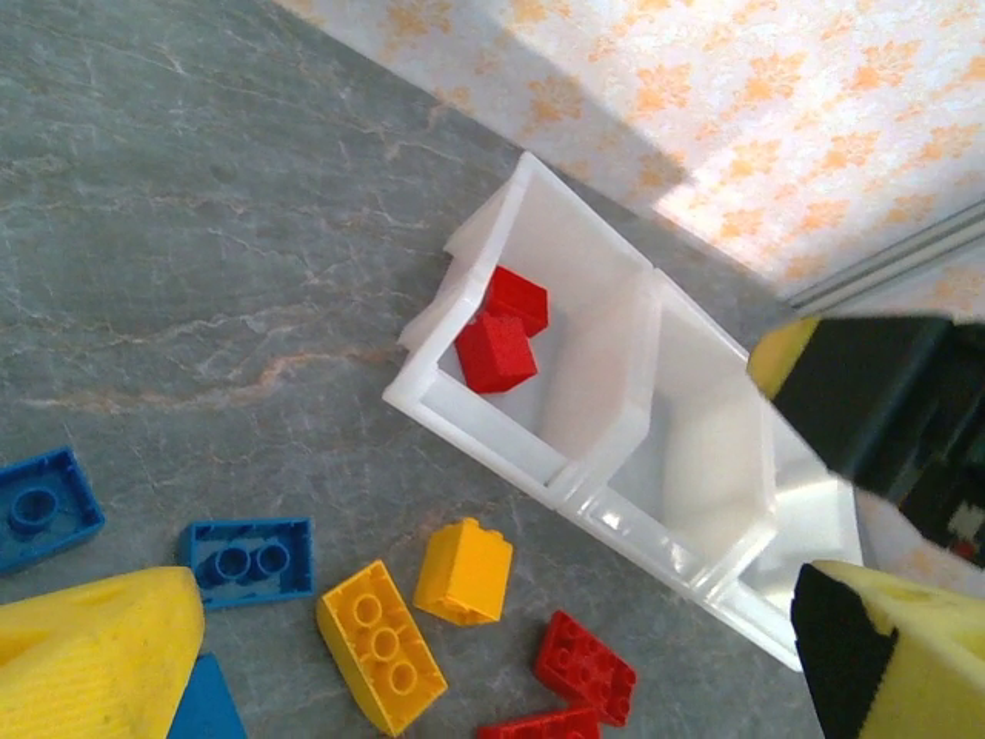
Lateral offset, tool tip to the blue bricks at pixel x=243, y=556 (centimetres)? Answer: left by 9.9
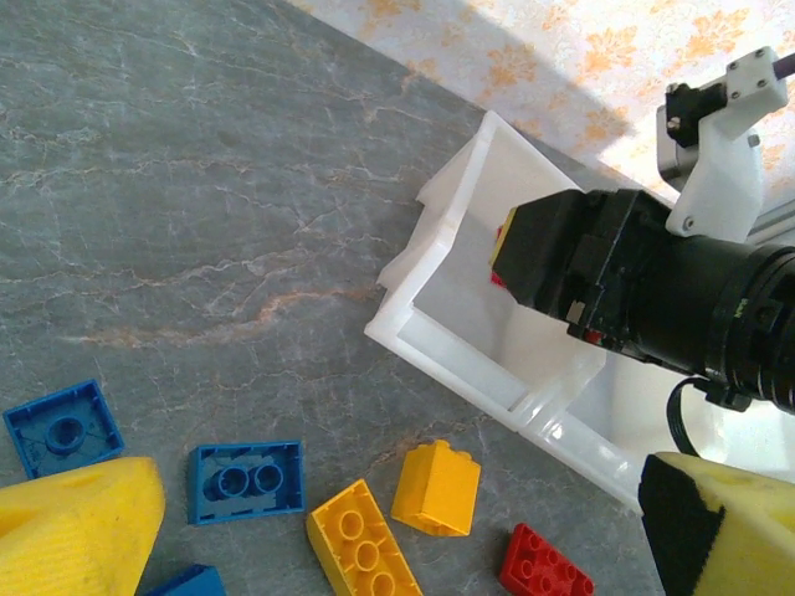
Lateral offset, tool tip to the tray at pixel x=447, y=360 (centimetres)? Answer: right by 2.9
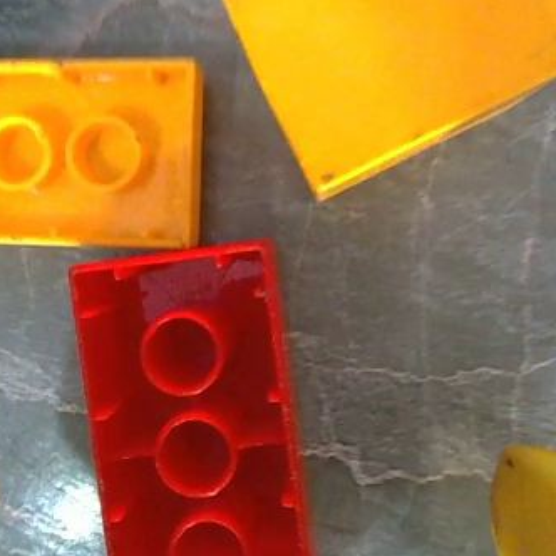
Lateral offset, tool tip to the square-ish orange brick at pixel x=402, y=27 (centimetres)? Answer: right by 2.1
